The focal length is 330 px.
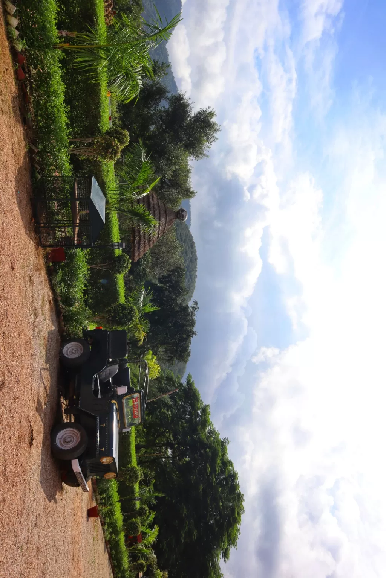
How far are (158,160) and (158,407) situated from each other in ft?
66.0

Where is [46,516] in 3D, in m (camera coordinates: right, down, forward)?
(-3.38, 5.26, 7.54)

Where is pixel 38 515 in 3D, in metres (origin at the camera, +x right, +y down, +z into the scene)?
(-3.35, 4.93, 7.09)

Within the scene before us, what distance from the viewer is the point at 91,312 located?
13742 millimetres

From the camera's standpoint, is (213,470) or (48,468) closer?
(48,468)

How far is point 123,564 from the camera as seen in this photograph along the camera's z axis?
15.3 m

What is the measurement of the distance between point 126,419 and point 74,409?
10.3 ft

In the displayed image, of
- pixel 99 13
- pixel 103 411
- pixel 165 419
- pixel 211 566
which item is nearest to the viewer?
pixel 103 411

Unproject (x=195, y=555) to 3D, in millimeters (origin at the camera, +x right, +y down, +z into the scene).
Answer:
(145, 18738, 22891)

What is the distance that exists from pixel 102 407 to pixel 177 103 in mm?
22305

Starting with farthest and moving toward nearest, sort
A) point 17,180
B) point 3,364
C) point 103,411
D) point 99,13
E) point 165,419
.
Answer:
point 165,419
point 99,13
point 103,411
point 17,180
point 3,364

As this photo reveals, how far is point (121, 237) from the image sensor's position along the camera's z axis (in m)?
18.6

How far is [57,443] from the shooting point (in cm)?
841

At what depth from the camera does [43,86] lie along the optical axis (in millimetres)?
8188

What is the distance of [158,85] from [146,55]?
17.7 meters

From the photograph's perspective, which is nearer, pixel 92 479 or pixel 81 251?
pixel 81 251

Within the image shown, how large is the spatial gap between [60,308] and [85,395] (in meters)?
2.71

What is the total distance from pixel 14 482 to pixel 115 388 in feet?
19.0

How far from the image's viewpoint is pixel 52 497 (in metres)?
7.99

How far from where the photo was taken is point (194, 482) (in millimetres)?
24000

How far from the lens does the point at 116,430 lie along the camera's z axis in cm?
980

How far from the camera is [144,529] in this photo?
17.9 metres

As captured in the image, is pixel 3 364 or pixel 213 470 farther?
pixel 213 470
